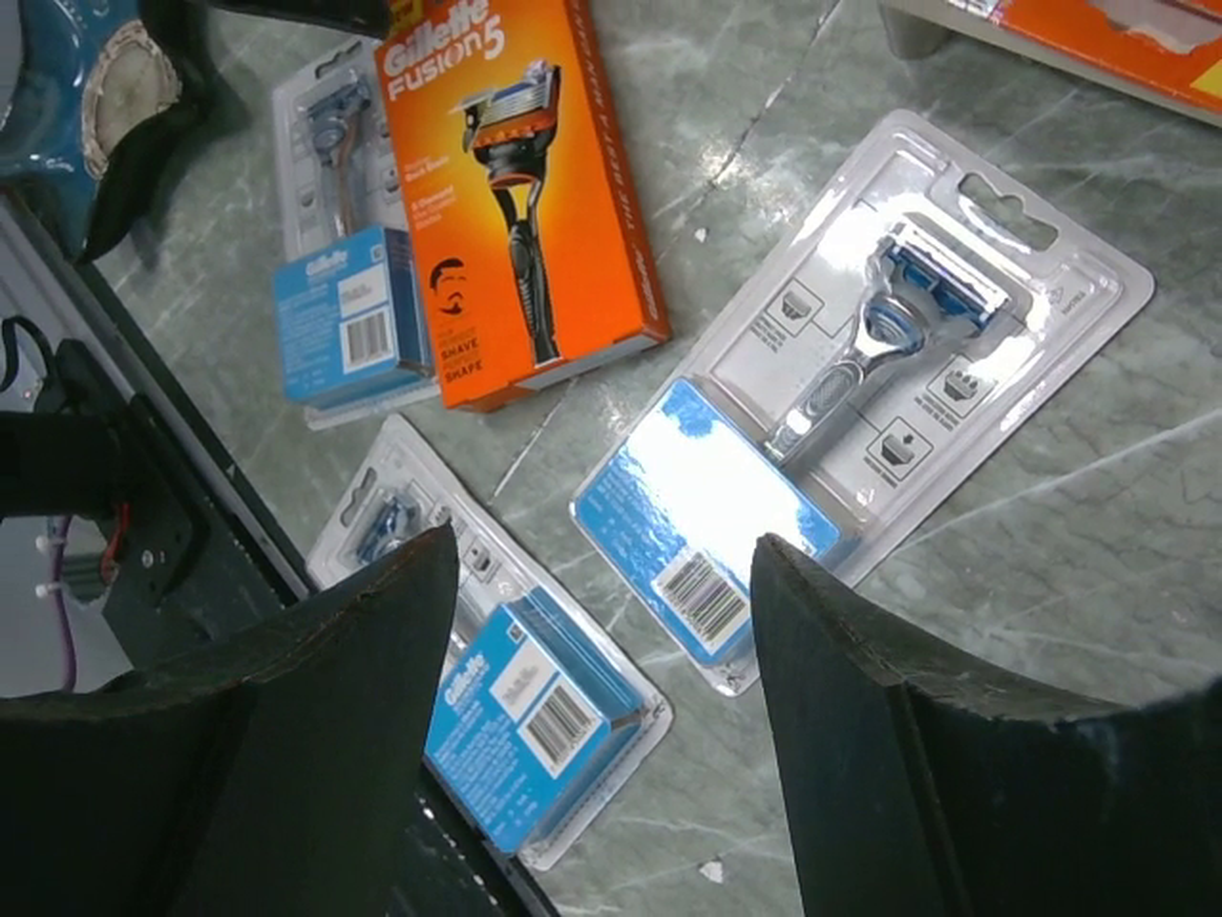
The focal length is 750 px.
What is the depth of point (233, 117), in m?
0.439
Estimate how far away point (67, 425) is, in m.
0.443
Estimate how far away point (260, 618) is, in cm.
41.3
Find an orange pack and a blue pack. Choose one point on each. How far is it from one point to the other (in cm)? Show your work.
Orange pack: pixel (537, 272), depth ~ 30.1 cm
Blue pack: pixel (354, 333), depth ~ 35.4 cm
Gap across the image ~ 9.4 cm
Depth gap = 35.4 - 30.1 = 5.3 cm
Distance = sqrt(gap across the image**2 + depth gap**2) = sqrt(9.4**2 + 5.3**2) = 10.8 cm
